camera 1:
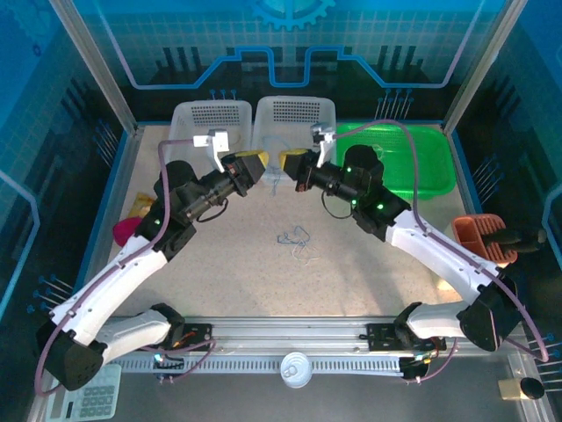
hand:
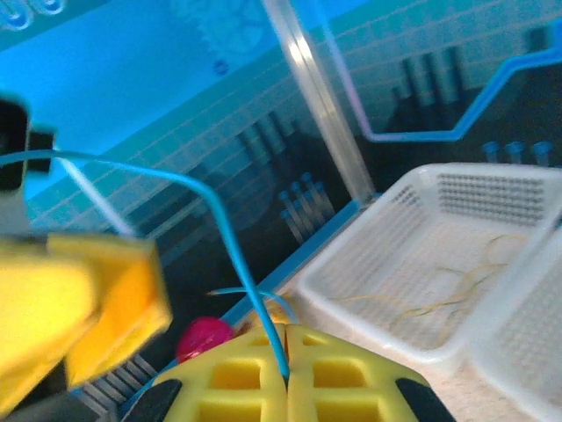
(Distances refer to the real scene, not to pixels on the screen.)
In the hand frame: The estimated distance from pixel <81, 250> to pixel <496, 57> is 21.8 inches.
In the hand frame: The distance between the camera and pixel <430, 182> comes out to 25.0 inches.
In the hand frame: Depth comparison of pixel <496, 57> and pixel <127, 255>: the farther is pixel <496, 57>.
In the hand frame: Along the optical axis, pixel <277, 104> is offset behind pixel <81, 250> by 24.3 inches.
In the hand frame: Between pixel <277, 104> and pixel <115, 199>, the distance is 14.8 inches.
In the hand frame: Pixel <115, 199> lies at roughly 24.0 inches from the camera.
